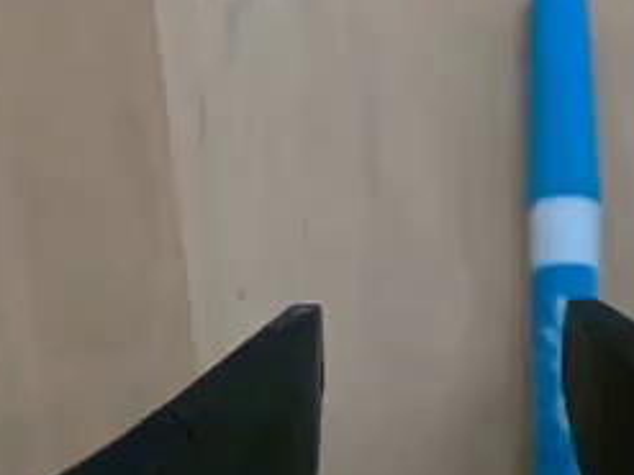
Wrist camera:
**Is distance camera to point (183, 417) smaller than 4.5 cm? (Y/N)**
N

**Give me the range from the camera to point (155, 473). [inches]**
Looks like 2.5 in.

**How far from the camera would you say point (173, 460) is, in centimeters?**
Somewhere near 6.6 cm.

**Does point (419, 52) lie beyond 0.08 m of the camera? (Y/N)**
Y

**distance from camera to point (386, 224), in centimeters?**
I'd estimate 13.7 cm.

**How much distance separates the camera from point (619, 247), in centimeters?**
It's 13.7 cm away.

